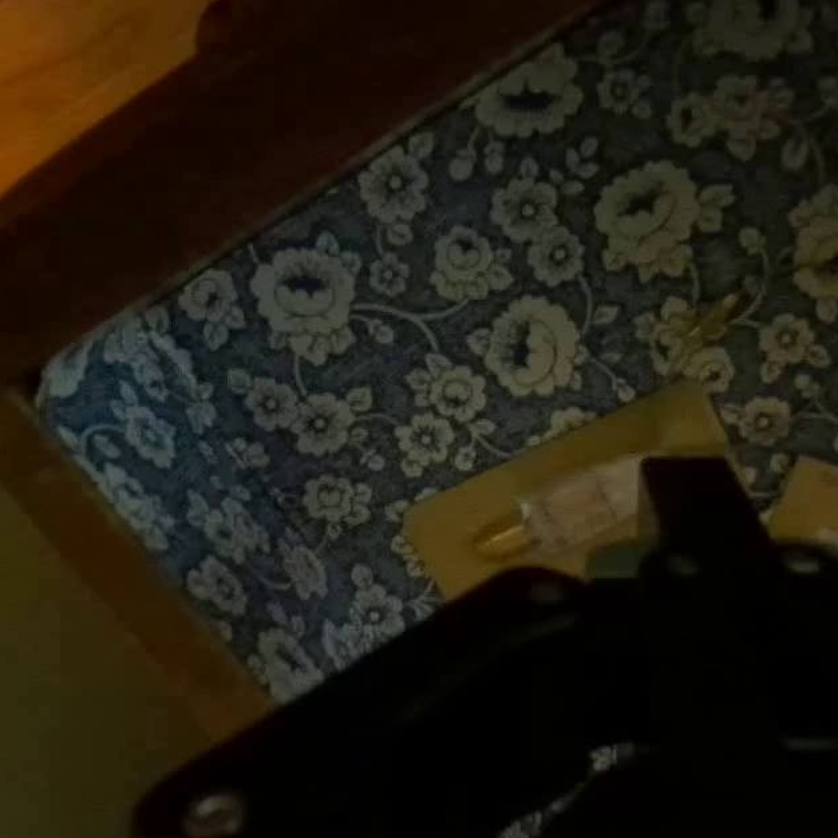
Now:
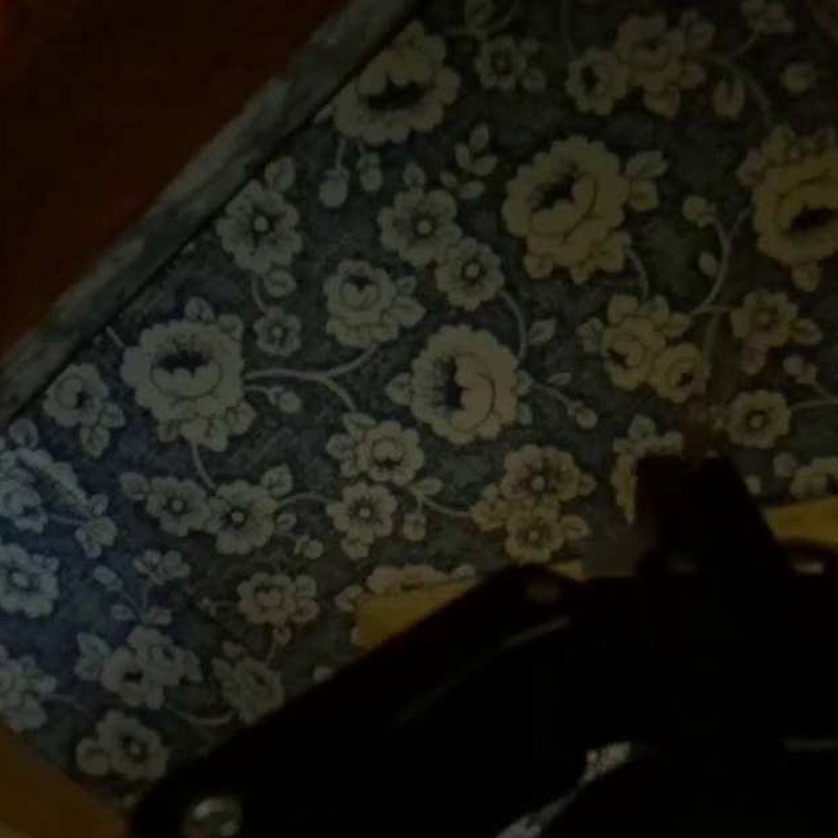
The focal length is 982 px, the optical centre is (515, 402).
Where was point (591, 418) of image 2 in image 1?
[629, 394]
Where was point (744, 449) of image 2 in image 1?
[749, 443]
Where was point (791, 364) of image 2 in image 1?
[801, 380]
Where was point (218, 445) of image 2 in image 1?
[318, 359]
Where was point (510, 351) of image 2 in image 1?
[575, 326]
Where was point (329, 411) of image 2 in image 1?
[416, 348]
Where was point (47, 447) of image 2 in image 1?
[173, 335]
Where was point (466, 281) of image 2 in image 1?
[552, 262]
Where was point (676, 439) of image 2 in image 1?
[697, 425]
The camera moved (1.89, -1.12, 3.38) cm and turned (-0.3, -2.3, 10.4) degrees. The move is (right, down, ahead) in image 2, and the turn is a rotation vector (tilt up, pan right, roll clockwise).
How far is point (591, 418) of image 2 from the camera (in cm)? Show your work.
In image 1: (629, 394)
Lens distortion: small
Corrected for the turn = (629, 394) rotated by (0.3, 2.3, -10.4) degrees = (665, 365)
Shift in x = 665 - 591 = 74 px
Pixels from centre = 665 - 515 = 150 px
Depth = (focal length * move right - pixels from centre * move ahead) / shift = (982 * 1.89 - 150 * 3.38) / 74 = (1855.98 - 507) / 74 = 1348.98 / 74 = 18.2 cm
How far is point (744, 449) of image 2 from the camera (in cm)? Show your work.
In image 1: (749, 443)
Lens distortion: small
Corrected for the turn = (749, 443) rotated by (0.3, 2.3, -10.4) degrees = (794, 391)
Shift in y = 391 - 449 = -58 px
Pixels from centre = 391 - 402 = -11 px
Depth = (focal length * move down - pixels from centre * move ahead) / shift = (982 * (-1.12) - (-11) * 3.38) / (-58) = (-1099.84 - (-37.18)) / (-58) = -1062.66 / (-58) = 18.3 cm
